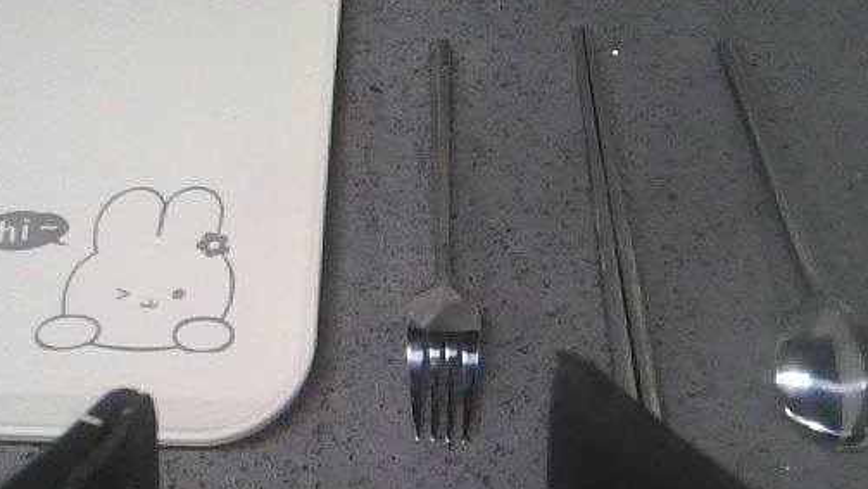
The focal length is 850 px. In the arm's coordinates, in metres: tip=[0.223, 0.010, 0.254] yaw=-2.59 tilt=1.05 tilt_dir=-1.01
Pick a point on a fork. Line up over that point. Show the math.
Fork: at (446, 337)
Where the gripper would land: below the image
Offset right in the image ≈ 0.025 m
Offset up in the image ≈ 0.096 m
Image right, in the arm's axes = (cos(yaw), sin(yaw)) = (cos(-2.59), sin(-2.59)) = (-0.852, -0.524)
Image up, in the arm's axes = (-sin(yaw), cos(yaw)) = (0.524, -0.852)
Move = offset right × image right + offset up × image up = 0.025 × (-0.852, -0.524) + 0.096 × (0.524, -0.852) = (0.029, -0.095) m
New position = tip + move = (0.223, 0.010) + (0.029, -0.095) = (0.252, -0.085) m
Length of the move = √(0.029² + (-0.095)²) = 0.099 m
Lined up already (within 0.02 m)? 0.099 ≥ 0.02, so no
